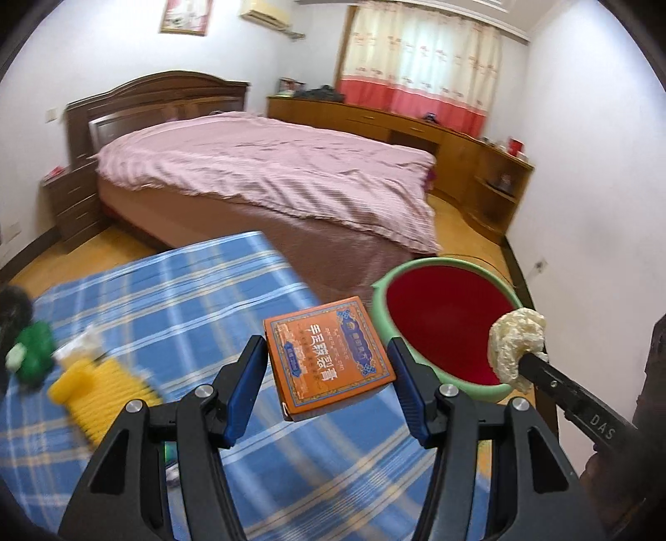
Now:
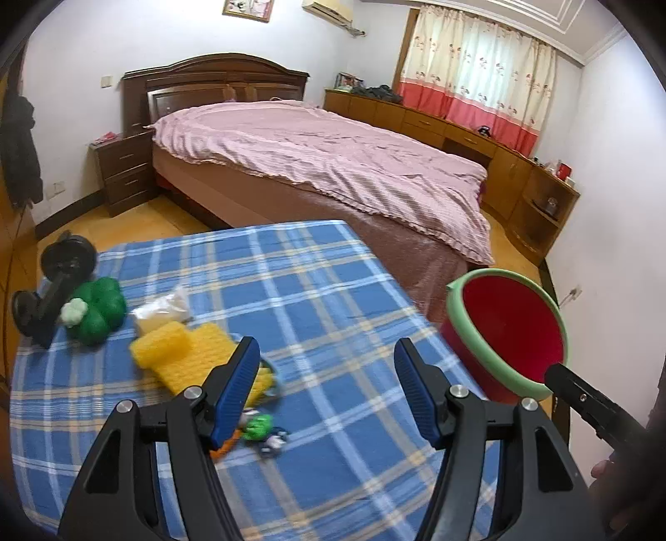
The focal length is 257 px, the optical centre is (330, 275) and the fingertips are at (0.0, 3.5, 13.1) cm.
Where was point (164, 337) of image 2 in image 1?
[69, 375]
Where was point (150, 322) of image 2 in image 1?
[68, 362]
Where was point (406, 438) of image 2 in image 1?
[315, 467]
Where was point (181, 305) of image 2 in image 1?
[93, 342]
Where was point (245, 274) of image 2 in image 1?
[154, 303]
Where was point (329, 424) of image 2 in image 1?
[227, 455]
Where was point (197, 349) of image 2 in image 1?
[98, 385]
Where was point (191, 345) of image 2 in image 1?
[93, 381]
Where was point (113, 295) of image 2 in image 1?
[44, 338]
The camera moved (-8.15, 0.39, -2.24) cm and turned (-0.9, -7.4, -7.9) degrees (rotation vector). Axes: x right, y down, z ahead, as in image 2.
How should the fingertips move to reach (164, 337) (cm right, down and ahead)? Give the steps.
Match in image 1: (69, 375)
Lens distortion: too large to triangulate
Depth by eye ≈ 16.4 cm
Right of the camera ≈ -12.8 cm
Down from the camera ≈ 4.8 cm
Offset = (right, down, depth) − fingertips = (-12.8, 4.8, 16.4) − (0.0, 3.5, 13.1) = (-12.8, 1.3, 3.3) cm
Would closing now pinch that exact spot? no
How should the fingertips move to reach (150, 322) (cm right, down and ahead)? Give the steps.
Match in image 1: (68, 362)
Lens distortion: too large to triangulate
Depth by eye ≈ 20.6 cm
Right of the camera ≈ -17.8 cm
Down from the camera ≈ 4.7 cm
Offset = (right, down, depth) − fingertips = (-17.8, 4.7, 20.6) − (0.0, 3.5, 13.1) = (-17.8, 1.2, 7.5) cm
Would closing now pinch that exact spot? no
